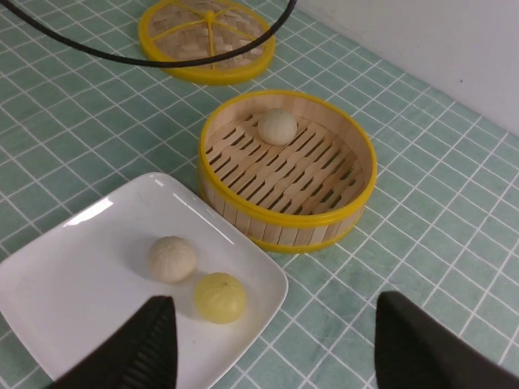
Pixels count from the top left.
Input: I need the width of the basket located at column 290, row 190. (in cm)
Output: 22.9
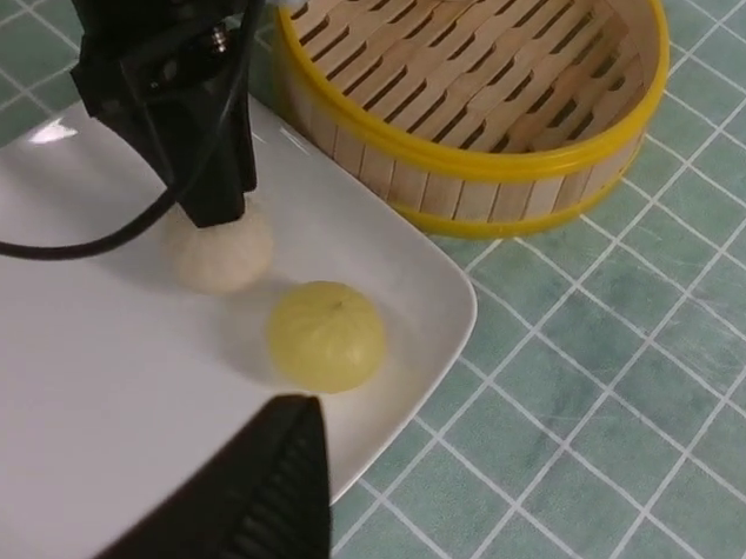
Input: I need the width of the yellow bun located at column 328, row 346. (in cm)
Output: 5.5
